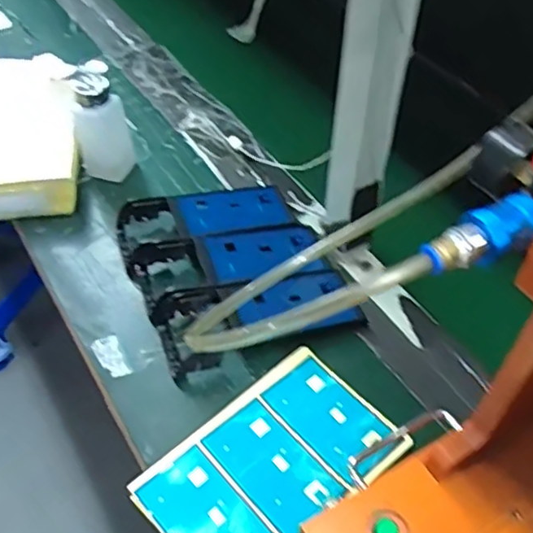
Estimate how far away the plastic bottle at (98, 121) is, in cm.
79.7
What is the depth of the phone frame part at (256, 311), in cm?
65.3
